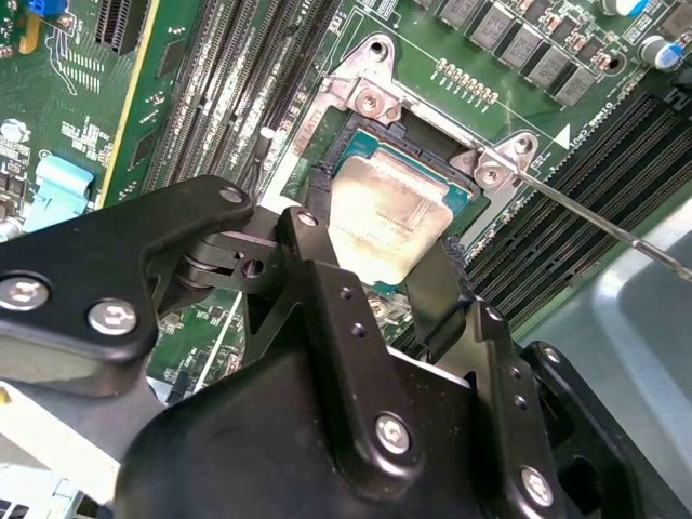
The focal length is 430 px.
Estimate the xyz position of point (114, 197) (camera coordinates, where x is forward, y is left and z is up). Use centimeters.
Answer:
(12.7, 6.9, 1.8)

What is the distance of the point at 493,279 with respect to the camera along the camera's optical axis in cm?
17.0

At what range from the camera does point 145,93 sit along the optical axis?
110mm

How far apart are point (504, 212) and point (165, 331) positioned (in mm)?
156

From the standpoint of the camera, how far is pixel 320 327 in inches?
3.02

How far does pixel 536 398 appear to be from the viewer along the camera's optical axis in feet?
0.296

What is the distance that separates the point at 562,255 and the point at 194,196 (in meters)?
0.134

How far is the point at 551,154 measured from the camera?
5.54 inches

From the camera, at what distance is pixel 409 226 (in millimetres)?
148

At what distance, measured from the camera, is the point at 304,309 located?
8.5 cm

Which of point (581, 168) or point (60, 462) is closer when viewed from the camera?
point (60, 462)

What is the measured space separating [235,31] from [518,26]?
7.9 centimetres

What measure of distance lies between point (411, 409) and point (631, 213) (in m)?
0.127

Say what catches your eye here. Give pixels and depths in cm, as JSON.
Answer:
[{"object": "cpu", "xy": [389, 211], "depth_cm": 14.5}, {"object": "thin locking lever", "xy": [606, 225], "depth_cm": 10.4}]

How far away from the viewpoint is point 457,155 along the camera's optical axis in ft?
0.458

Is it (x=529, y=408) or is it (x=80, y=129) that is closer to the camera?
(x=529, y=408)

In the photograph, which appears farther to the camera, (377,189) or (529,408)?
(377,189)

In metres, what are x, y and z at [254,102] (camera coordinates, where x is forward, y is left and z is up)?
(0.133, 0.028, 0.048)
